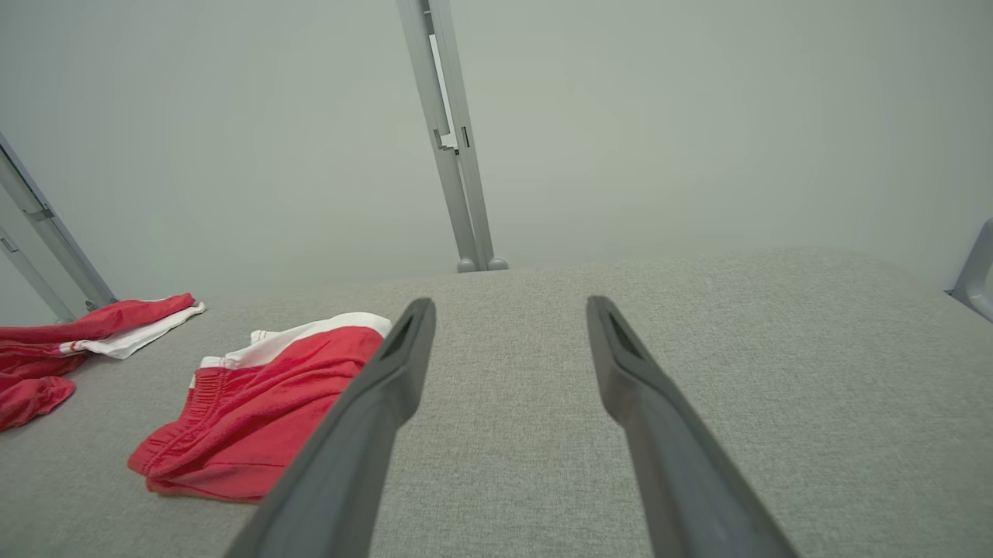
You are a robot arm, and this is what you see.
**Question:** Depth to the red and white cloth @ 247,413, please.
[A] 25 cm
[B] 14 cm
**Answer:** [A]

